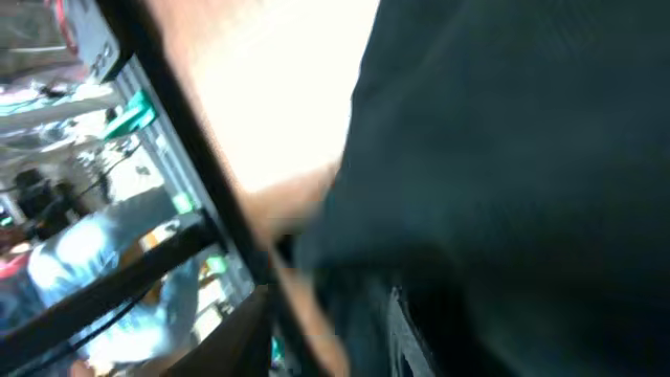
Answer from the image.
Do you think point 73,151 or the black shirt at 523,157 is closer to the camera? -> The closer one is the black shirt at 523,157.
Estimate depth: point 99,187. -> 2530 millimetres, roughly.
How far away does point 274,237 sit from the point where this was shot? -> I'd say 271 millimetres.
